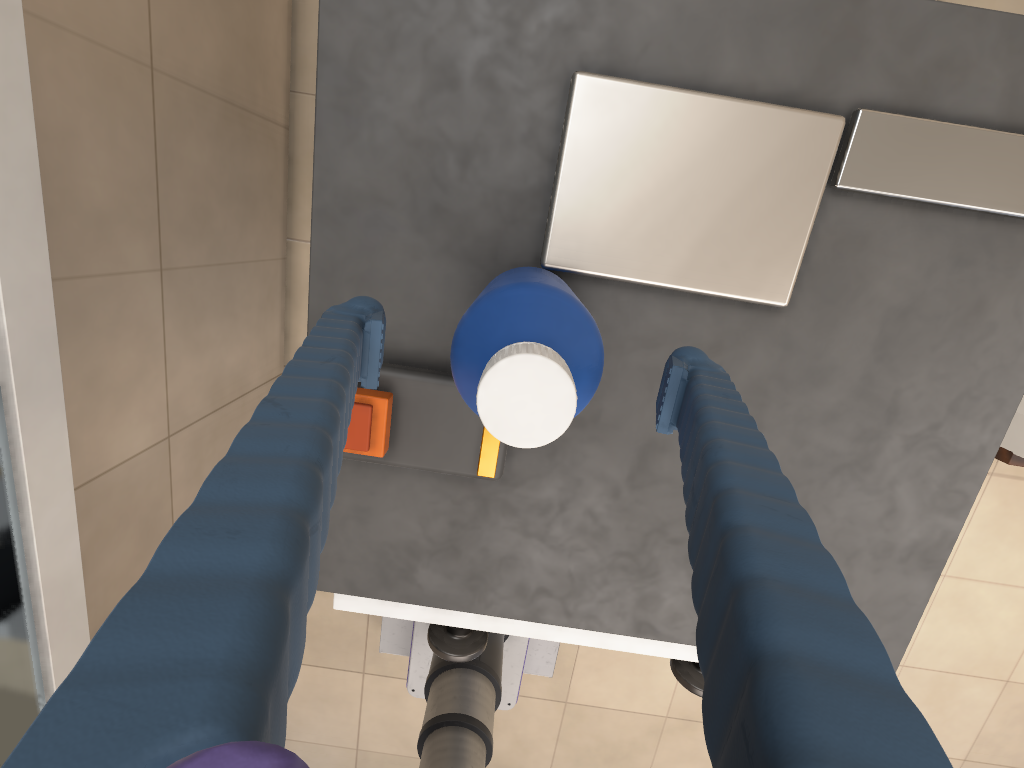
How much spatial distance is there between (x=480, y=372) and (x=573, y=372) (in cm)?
4.5

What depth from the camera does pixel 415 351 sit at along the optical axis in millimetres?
431

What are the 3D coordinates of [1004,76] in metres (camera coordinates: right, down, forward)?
(0.352, -0.220, 0.362)

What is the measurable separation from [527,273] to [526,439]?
14.9cm

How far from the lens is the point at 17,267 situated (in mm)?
531

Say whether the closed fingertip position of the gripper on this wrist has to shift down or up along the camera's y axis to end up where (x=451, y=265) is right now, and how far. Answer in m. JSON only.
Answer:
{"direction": "up", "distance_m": 0.082}

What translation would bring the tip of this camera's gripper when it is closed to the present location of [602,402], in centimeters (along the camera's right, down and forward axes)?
(7.2, 3.0, 13.6)

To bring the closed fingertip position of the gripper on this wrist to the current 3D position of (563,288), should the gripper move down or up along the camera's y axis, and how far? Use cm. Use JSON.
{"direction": "up", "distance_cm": 4.0}

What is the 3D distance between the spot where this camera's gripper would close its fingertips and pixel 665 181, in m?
0.188

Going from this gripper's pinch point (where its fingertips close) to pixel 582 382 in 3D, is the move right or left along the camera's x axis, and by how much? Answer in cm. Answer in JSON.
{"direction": "right", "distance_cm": 2.9}

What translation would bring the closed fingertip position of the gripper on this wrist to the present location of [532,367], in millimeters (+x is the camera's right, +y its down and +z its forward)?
(2, 7, -97)

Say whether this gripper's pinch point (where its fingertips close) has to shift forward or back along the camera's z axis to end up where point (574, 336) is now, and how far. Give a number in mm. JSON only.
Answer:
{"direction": "back", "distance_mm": 51}

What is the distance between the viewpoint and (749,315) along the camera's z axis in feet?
1.360

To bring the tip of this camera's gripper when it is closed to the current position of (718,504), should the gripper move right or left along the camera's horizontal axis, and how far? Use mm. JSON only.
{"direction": "right", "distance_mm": 46}

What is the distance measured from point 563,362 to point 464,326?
71 mm

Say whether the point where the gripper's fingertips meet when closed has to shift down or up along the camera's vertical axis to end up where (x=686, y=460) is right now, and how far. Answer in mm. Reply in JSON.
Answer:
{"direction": "down", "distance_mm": 44}

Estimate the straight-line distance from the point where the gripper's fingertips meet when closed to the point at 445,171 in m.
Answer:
0.184

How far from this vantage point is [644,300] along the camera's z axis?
0.414m

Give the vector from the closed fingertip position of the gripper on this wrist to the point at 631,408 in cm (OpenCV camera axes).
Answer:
(9.7, 3.5, 13.7)

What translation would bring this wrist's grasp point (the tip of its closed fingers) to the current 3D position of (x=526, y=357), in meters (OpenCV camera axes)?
(-0.001, 0.003, -0.098)
